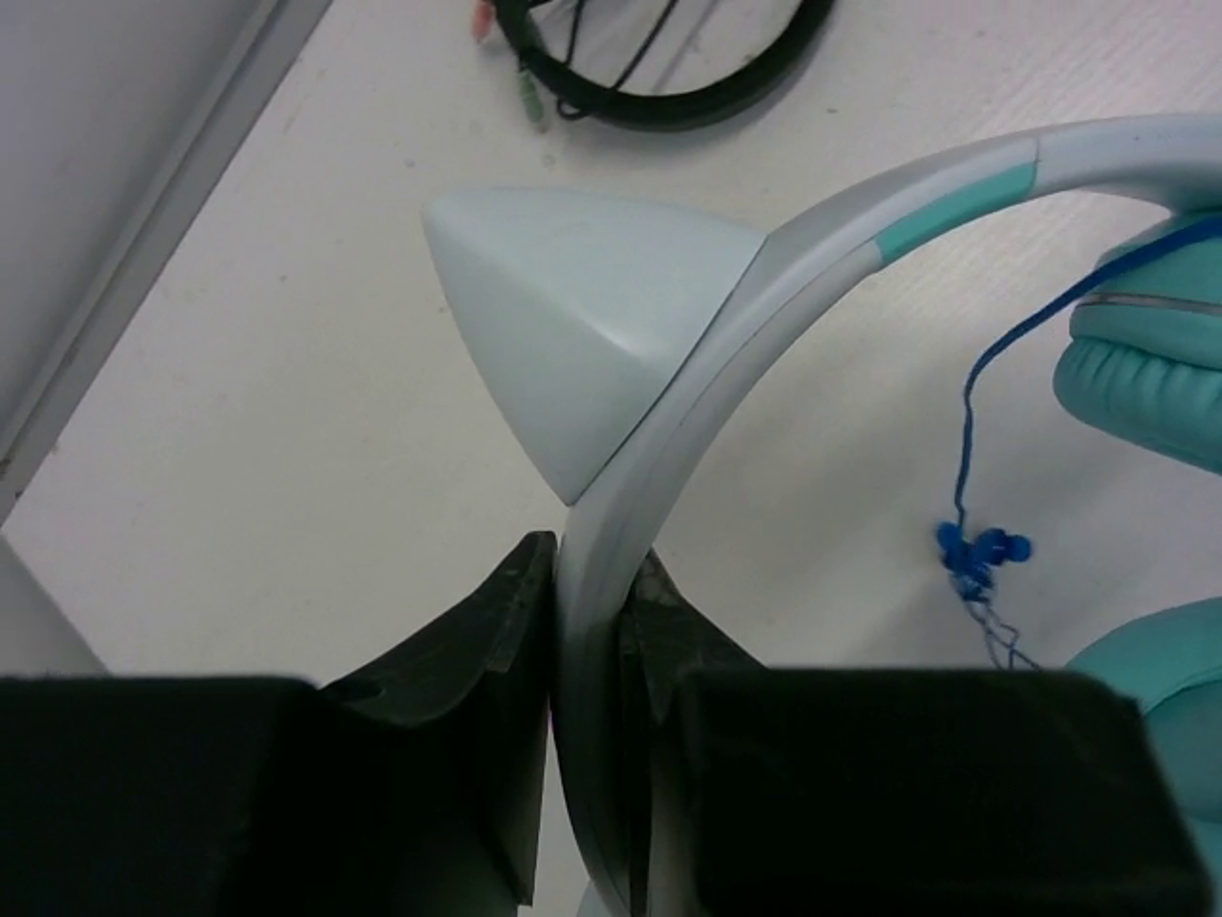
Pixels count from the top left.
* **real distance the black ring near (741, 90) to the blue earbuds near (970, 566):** 0.236m.
